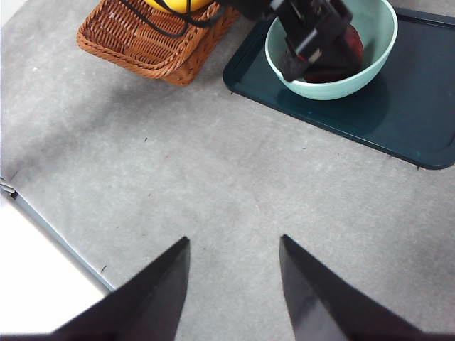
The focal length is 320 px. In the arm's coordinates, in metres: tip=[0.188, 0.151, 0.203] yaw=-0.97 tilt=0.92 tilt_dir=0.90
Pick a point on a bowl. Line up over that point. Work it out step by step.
Bowl: at (337, 89)
Going straight down, the gripper lands at: (309, 300)
Gap right in the image: about 0.051 m
Gap up in the image: about 0.169 m
Image right, in the arm's axes = (cos(yaw), sin(yaw)) = (cos(-0.97), sin(-0.97)) = (0.565, -0.825)
Image up, in the arm's axes = (-sin(yaw), cos(yaw)) = (0.825, 0.565)
Move = gap right * image right + gap up * image up = 0.051 * (0.565, -0.825) + 0.169 * (0.825, 0.565) = (0.168, 0.053) m
New position = tip + move = (0.188, 0.151) + (0.168, 0.053) = (0.356, 0.204) m
Length of the move = sqrt(0.168^2 + 0.053^2) = 0.176 m
Already lined up (within 0.02 m)? 0.176 >= 0.02, so no
